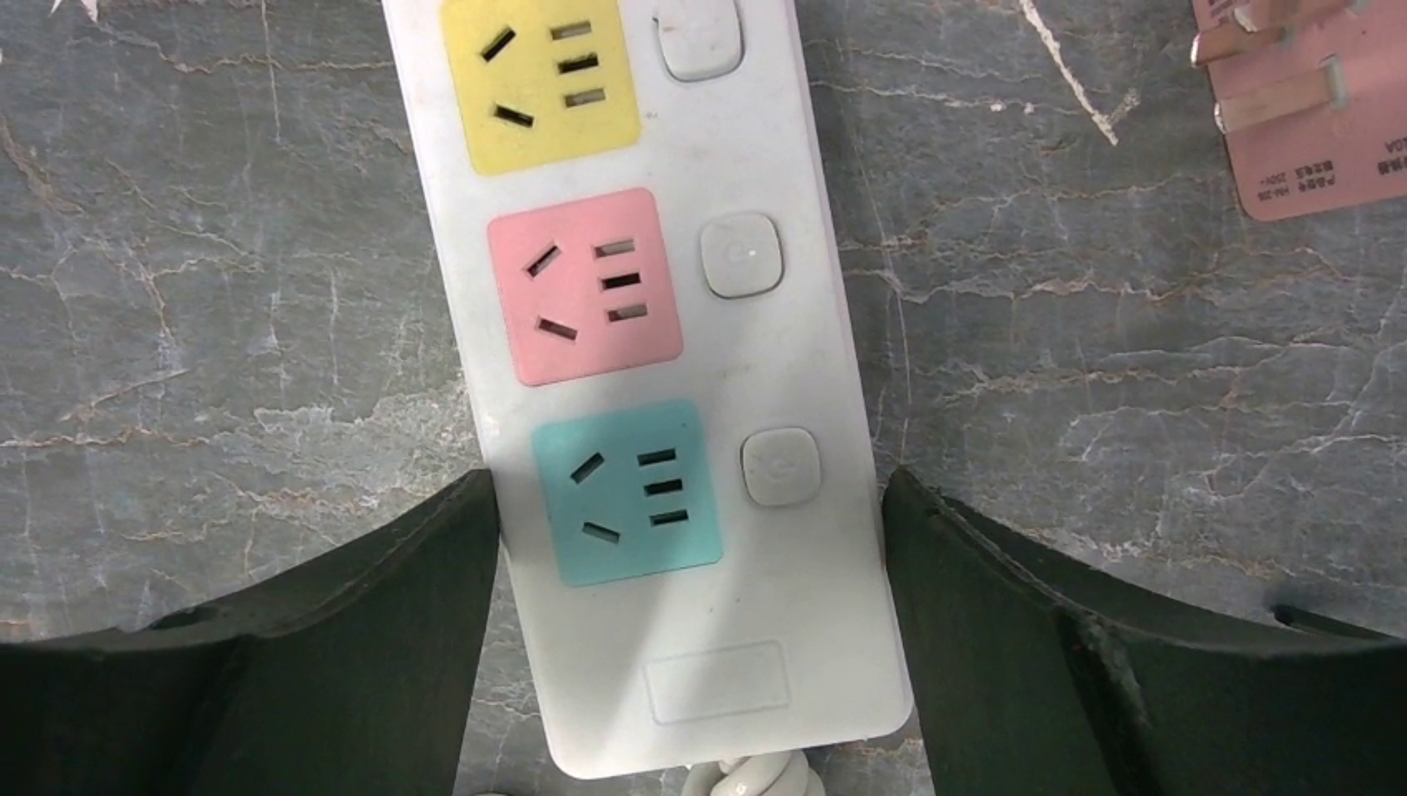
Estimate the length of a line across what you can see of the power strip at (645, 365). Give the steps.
Physical size ≈ 7.0 cm
Endpoints: (472, 396), (850, 329)
Apparent size = sqrt((850 - 472)^2 + (396 - 329)^2) = 384 px
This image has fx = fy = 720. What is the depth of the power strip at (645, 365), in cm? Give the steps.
Distance from the camera = focal length * physical size / apparent size = 720 * 7.0 / 384 = 13.1 cm
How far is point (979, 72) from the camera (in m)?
0.16
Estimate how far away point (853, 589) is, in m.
0.14
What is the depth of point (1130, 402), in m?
0.17
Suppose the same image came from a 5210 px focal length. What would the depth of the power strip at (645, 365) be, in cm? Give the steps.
Distance from the camera = focal length * physical size / apparent size = 5210 * 7.0 / 384 = 95.0 cm
